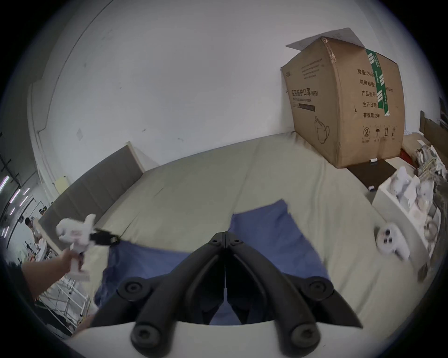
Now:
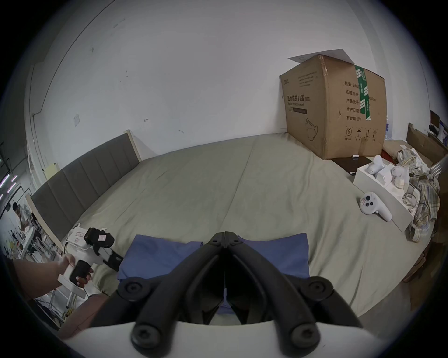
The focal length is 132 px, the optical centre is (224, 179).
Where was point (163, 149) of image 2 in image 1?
[165, 159]
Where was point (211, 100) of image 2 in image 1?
[208, 103]
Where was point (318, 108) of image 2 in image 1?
[329, 104]
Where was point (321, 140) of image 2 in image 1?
[334, 144]
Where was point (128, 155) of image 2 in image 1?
[131, 167]
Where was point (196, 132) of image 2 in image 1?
[196, 139]
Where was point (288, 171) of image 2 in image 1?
[293, 189]
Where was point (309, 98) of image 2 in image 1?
[317, 93]
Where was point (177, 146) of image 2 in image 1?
[178, 154]
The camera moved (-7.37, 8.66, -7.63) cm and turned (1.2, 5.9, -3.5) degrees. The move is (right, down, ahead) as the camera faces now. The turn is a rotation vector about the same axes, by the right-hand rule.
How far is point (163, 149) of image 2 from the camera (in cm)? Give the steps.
Same point in image 1: (165, 159)
Lens distortion: too large to triangulate
Estimated depth ~ 122.3 cm
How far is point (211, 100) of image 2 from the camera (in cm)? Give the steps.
Same point in image 1: (208, 103)
Lens distortion: too large to triangulate
Estimated depth ~ 95.9 cm
